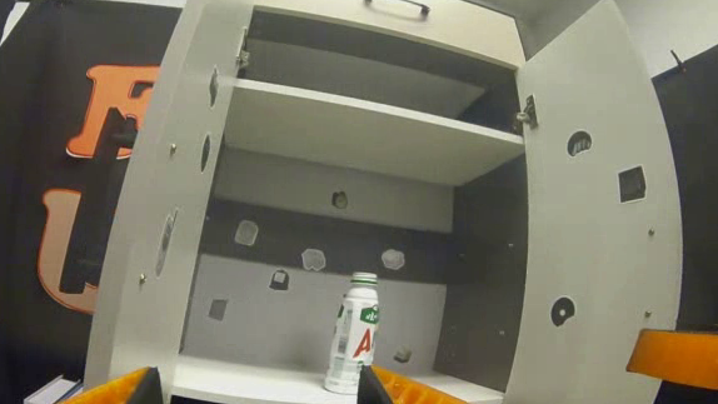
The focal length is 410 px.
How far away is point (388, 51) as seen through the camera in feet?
2.136

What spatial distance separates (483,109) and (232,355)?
2.344 ft

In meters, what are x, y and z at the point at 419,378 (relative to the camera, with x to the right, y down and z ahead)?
(0.133, 0.378, 0.696)

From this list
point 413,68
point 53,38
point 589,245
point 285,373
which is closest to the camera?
point 589,245

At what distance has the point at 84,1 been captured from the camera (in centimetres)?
86.7

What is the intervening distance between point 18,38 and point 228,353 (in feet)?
3.625

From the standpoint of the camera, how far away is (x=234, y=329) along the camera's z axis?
0.663 m

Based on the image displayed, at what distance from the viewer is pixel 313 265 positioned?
2.393 feet

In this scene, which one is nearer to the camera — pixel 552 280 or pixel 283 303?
pixel 552 280

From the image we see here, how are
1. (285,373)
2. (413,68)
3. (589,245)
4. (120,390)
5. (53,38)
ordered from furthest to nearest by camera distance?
(53,38)
(413,68)
(285,373)
(589,245)
(120,390)

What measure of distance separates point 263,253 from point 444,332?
40.2 cm

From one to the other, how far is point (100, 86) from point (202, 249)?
59.4 centimetres

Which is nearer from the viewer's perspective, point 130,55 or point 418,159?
point 418,159

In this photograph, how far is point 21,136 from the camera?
72.2cm

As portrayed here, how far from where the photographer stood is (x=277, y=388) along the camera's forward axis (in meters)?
0.496

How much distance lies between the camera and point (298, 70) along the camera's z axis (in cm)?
72.1

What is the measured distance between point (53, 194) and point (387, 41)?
2.693ft

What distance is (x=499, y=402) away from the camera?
1.659 feet

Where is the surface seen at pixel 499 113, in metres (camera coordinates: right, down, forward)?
(0.270, -0.180, 0.703)

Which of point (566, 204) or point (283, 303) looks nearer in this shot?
point (566, 204)

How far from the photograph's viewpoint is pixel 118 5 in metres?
0.903

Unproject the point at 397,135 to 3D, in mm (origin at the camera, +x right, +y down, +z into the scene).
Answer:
(63, -117, 624)

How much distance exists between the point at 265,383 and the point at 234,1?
0.566 metres
